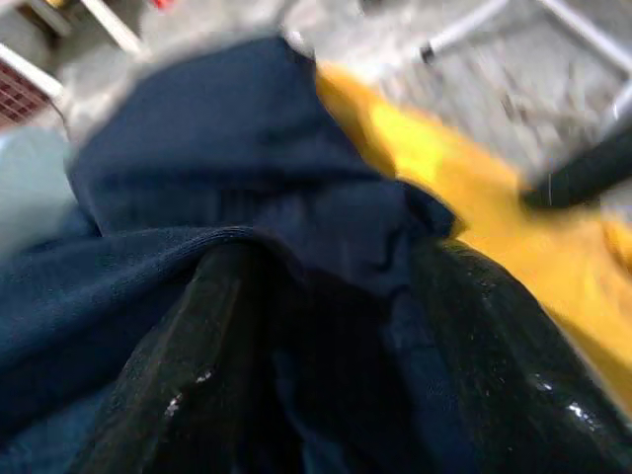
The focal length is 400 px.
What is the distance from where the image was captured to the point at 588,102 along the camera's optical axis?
82.7cm

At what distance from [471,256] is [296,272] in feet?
0.132

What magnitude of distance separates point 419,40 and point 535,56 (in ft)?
0.915

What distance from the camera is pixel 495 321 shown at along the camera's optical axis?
0.064 m

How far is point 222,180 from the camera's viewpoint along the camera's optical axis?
0.134m

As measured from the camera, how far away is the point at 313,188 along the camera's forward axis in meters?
0.143

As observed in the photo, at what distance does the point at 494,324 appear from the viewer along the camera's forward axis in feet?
0.210

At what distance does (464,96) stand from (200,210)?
0.926 meters

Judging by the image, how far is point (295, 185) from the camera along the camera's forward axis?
142 mm

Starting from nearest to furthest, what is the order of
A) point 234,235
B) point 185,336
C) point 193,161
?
point 185,336, point 234,235, point 193,161

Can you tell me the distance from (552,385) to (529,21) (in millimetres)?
1123

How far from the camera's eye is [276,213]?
0.447 ft

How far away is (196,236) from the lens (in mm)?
88

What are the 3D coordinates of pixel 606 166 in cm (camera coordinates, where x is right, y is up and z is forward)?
(7.8, 2.0, 11.1)

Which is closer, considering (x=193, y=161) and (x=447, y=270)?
(x=447, y=270)

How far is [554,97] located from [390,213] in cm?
90.5

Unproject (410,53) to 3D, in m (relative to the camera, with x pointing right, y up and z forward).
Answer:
(0.223, 0.468, 1.022)

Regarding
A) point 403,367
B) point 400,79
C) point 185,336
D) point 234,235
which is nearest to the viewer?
point 185,336

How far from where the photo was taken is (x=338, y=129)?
15.6 cm

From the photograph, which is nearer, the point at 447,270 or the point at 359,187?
the point at 447,270

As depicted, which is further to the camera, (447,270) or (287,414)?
(287,414)

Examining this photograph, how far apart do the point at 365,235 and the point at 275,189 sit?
0.035 m

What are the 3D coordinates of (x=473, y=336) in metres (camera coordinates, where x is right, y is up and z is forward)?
(0.025, -0.016, 0.068)
